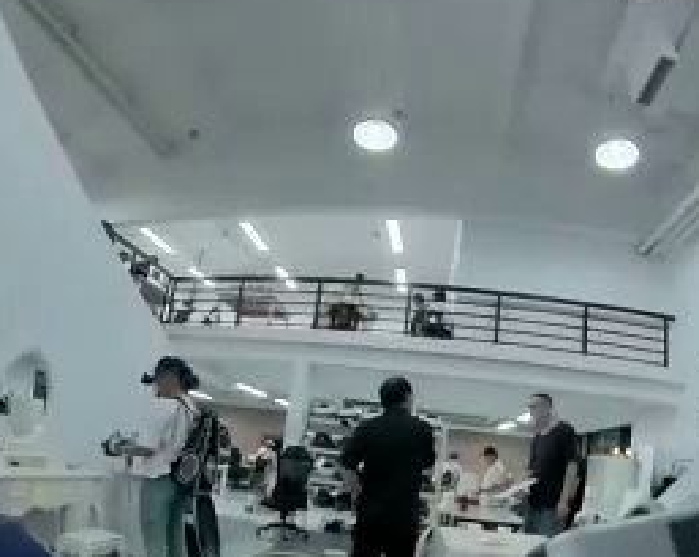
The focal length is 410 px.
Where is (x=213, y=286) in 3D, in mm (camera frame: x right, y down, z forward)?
(-2115, 61, 6464)

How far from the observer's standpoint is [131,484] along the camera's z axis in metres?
2.95

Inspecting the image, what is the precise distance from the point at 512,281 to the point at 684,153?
9.230ft

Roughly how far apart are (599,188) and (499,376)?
3037 mm

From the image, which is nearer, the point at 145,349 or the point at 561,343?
the point at 145,349

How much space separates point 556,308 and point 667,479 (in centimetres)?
265.6

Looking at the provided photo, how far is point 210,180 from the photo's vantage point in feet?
21.85

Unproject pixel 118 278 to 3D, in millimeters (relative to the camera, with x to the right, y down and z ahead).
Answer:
(-1933, -99, 3338)

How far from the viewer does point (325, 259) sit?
7.62 m

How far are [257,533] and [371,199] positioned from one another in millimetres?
4900

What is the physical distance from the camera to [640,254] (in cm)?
551.9

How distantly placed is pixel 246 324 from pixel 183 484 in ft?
12.64

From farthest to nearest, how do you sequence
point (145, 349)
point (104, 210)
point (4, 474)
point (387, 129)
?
point (104, 210) → point (387, 129) → point (145, 349) → point (4, 474)

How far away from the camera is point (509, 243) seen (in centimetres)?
598.4

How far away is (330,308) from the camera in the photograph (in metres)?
6.04

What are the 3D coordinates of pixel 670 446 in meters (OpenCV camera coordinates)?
(4.266, 1.865, 4.238)

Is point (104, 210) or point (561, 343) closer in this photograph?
point (561, 343)

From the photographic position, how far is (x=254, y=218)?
706.8 cm

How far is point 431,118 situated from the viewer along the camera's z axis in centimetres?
551.0

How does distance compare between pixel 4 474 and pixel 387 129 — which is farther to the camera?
pixel 387 129

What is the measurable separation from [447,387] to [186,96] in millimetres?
5267

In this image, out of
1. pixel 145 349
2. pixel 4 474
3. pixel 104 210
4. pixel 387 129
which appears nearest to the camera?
pixel 4 474

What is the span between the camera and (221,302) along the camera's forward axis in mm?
6194
